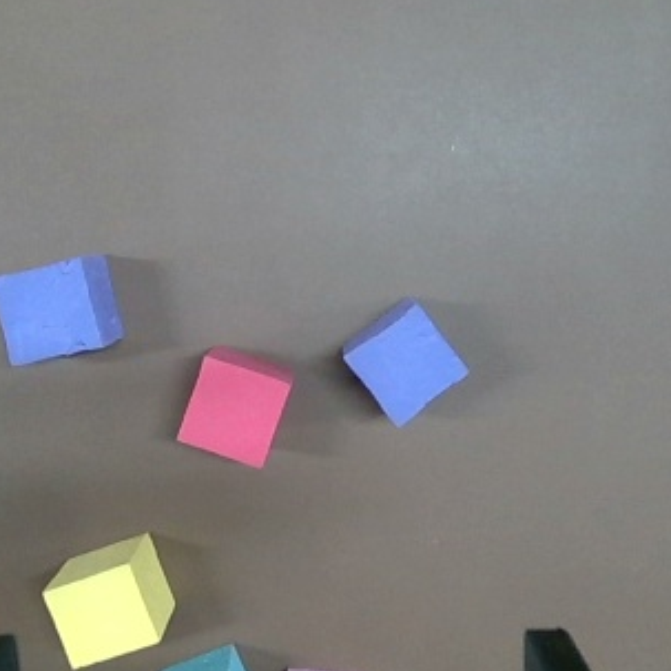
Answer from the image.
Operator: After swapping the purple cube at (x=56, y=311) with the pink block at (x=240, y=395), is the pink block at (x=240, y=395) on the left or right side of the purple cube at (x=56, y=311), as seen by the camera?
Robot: left
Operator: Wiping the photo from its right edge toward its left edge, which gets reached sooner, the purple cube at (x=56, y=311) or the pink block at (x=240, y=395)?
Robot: the pink block
